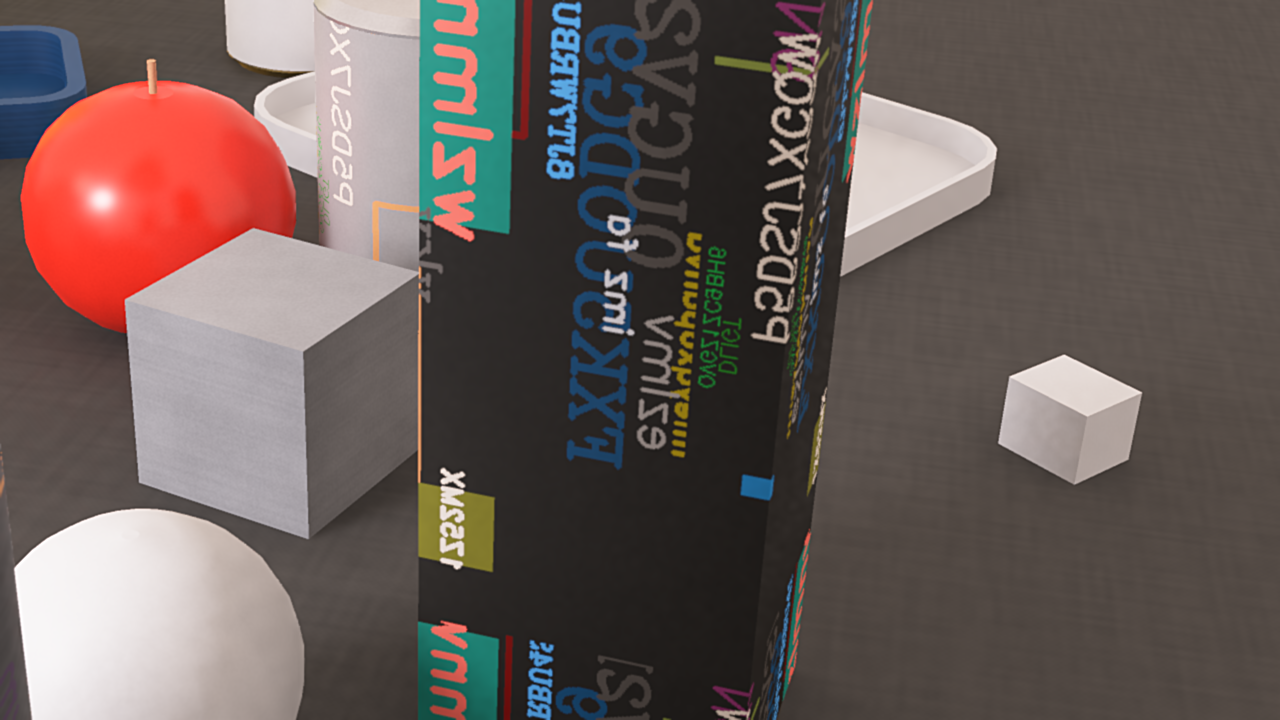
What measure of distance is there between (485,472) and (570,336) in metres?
0.038

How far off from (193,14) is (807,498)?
0.570 metres

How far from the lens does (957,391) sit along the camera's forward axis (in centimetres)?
58.8

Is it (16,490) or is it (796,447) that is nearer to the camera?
(796,447)

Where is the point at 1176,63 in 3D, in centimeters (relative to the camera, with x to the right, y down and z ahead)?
(26.3, -14.5, 90.8)

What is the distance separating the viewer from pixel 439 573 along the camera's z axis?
1.269ft

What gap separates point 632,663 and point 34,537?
0.618 feet

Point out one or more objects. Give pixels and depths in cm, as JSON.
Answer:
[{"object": "block", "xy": [275, 379], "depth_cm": 47.5}]

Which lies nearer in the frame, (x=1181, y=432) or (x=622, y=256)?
(x=622, y=256)

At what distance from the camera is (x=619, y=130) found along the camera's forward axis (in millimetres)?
332

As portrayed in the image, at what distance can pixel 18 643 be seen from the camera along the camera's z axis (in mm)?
259

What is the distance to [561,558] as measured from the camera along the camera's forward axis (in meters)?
0.377

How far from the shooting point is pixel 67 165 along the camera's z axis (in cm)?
54.9

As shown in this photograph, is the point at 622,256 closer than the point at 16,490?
Yes

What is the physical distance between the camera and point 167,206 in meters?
0.545

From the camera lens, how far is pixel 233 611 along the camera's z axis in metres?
0.366

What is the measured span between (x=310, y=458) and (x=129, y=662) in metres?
0.134

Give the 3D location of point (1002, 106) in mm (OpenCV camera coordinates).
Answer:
(164, -114, 836)
